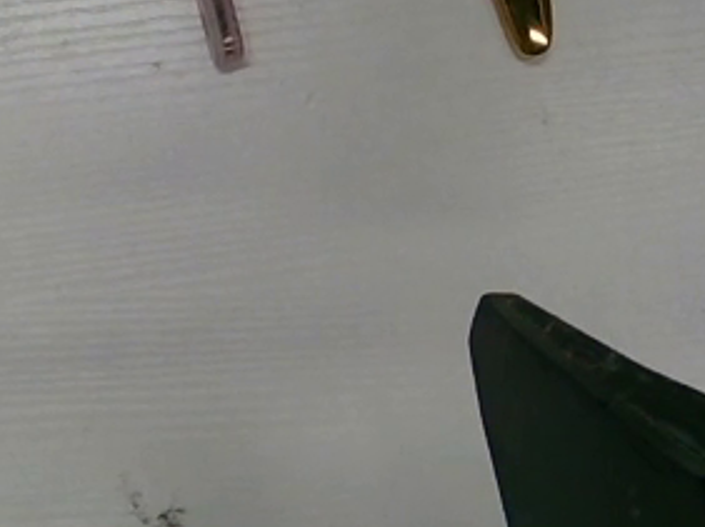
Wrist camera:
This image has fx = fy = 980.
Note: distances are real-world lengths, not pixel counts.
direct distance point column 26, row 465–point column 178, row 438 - 44 millimetres.
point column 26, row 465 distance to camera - 273 millimetres.
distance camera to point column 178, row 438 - 278 millimetres.
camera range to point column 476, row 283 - 285 millimetres.
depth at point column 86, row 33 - 271 millimetres.
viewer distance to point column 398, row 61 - 281 millimetres.
